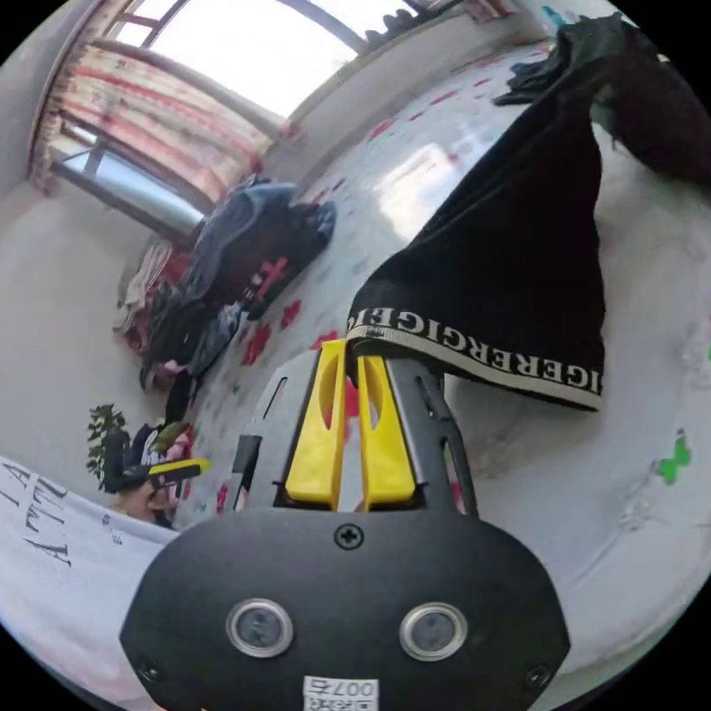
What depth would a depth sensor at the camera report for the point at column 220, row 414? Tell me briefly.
About 0.738 m.
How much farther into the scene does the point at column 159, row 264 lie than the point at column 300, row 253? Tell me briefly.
Approximately 0.639 m.
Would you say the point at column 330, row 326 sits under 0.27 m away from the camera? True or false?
False.
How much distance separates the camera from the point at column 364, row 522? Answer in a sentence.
The camera is 0.047 m from the point at column 364, row 522.
